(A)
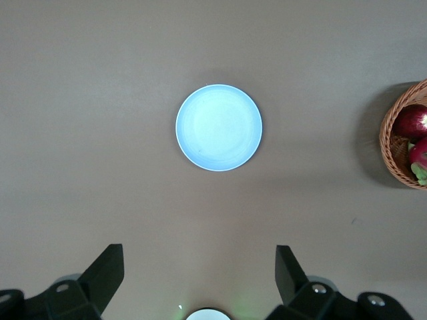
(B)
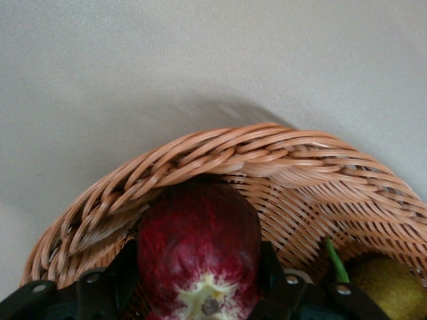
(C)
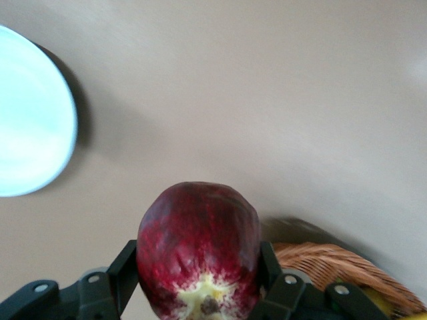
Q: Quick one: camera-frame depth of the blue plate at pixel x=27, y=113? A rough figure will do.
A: around 32 cm
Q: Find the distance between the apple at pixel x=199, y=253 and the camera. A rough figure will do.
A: around 11 cm
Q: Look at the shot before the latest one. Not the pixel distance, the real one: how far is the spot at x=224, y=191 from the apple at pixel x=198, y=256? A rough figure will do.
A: around 4 cm
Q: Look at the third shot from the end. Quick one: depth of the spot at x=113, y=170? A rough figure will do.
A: around 65 cm
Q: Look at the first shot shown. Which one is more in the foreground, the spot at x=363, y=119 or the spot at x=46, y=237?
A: the spot at x=363, y=119
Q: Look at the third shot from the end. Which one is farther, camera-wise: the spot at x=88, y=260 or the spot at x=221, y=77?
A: the spot at x=88, y=260
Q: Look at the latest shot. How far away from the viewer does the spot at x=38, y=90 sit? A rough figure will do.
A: around 31 cm
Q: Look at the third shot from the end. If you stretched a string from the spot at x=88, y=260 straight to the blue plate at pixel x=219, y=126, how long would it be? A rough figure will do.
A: around 51 cm
